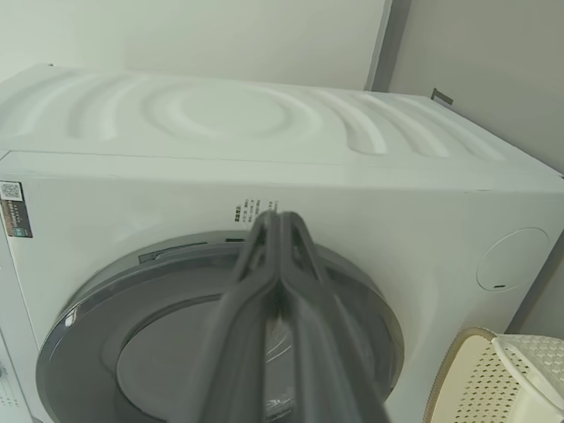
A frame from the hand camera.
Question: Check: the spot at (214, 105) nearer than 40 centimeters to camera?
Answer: No

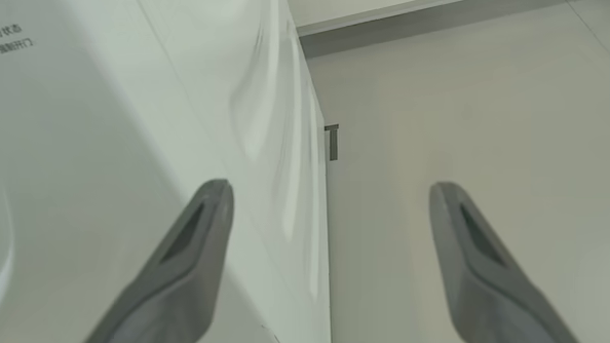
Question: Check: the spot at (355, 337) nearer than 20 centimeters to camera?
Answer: No

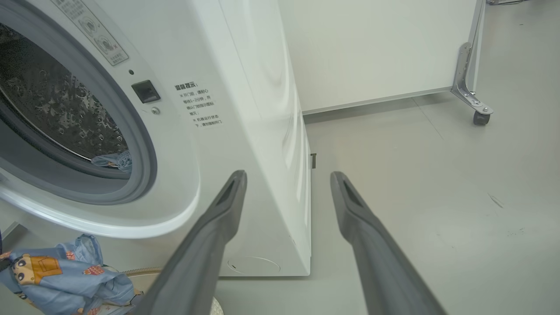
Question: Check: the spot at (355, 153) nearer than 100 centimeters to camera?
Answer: Yes

